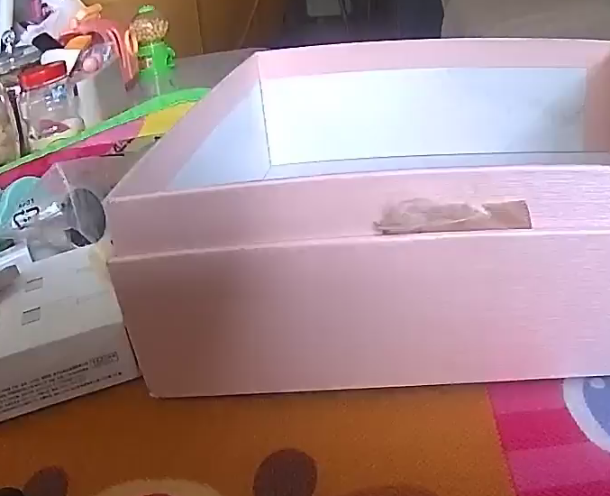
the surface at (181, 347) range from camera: 19.9 centimetres
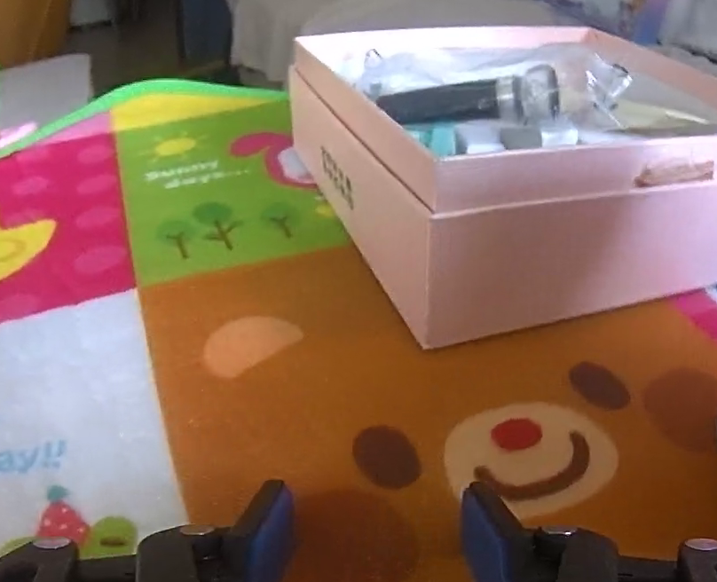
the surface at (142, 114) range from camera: 43.3 centimetres
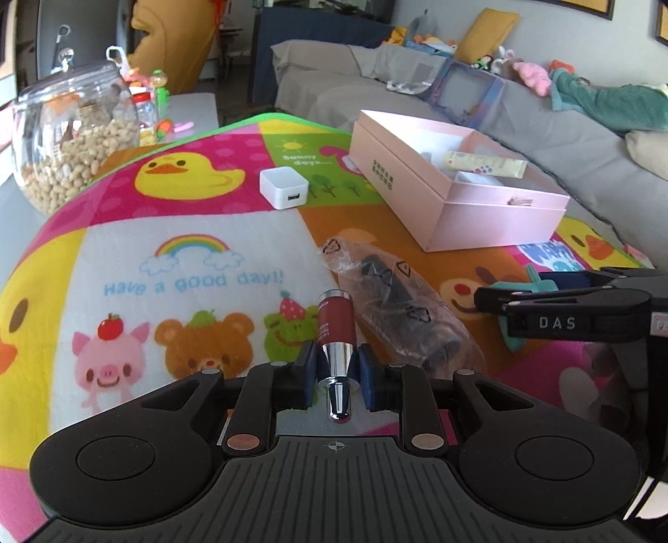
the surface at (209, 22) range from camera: 128.3 centimetres
